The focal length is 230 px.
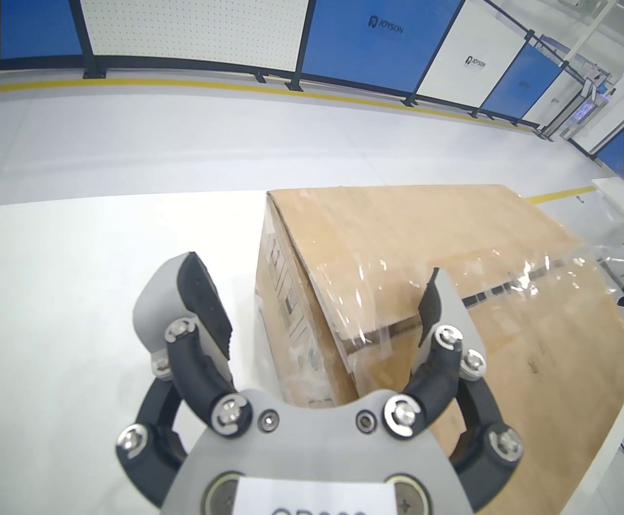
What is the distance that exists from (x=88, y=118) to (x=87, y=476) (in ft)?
5.881

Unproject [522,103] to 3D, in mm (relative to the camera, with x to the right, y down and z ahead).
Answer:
(3265, -2472, 3414)

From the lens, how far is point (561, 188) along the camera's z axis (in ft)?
9.150

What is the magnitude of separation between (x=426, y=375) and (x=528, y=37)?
4.494 metres

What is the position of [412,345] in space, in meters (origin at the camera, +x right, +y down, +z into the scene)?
(0.049, 0.046, 0.121)

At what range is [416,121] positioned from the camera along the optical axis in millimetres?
2453

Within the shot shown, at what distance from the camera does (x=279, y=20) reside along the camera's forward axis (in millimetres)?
1647

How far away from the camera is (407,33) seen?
208.8 cm

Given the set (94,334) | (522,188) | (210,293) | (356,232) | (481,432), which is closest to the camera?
(481,432)

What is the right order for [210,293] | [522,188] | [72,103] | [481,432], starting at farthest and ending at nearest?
[522,188] > [72,103] > [210,293] > [481,432]

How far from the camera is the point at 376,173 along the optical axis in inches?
66.12

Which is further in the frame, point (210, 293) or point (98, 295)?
point (98, 295)

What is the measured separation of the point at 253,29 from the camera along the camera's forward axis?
5.370ft

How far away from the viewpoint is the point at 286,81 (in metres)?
2.080

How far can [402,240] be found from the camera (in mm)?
167

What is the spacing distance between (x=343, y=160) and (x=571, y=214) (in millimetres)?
2832

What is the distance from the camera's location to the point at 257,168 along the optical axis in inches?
53.49

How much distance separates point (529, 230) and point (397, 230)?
16.0 cm

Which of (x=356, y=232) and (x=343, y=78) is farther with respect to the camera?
(x=343, y=78)

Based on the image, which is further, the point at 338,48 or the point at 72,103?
the point at 338,48

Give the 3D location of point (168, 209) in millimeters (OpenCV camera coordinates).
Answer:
(-211, -67, 320)

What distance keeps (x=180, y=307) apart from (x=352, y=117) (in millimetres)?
2407

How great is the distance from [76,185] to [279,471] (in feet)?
4.820
